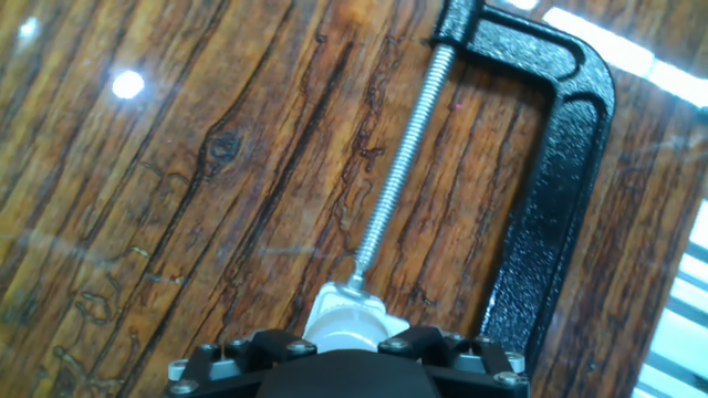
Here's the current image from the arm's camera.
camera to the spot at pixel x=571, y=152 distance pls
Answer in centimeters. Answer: 34
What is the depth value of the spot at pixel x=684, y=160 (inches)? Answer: 14
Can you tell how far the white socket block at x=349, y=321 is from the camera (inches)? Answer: 9
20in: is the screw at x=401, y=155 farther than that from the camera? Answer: no
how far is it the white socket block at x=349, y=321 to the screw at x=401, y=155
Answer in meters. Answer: 0.14
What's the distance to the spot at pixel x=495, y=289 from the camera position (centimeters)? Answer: 33
